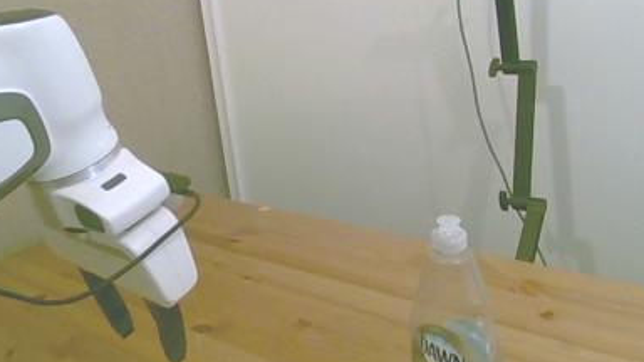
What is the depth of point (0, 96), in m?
0.470
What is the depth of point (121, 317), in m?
0.663
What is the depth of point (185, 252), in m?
0.534
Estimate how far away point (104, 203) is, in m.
0.510
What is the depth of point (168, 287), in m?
0.523
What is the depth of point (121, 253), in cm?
55.1
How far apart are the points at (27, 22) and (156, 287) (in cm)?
22.8
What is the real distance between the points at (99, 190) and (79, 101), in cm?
7.2
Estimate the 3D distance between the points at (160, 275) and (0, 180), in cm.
14.2
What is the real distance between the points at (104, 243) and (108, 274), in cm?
3.7
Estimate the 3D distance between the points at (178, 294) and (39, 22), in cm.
23.9
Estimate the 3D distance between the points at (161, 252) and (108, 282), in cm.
15.8
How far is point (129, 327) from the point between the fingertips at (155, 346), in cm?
4.1
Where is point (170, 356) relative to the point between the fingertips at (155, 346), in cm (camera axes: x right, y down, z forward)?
2.1, -0.7, -4.6
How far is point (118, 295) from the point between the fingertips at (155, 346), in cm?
6.1
